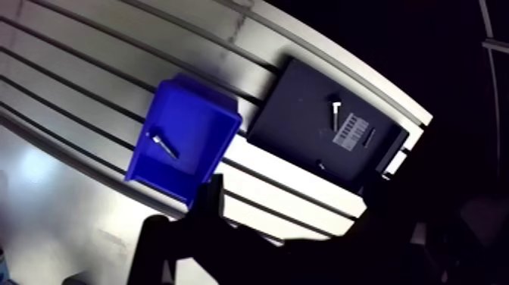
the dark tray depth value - 40 centimeters
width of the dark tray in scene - 13 centimeters
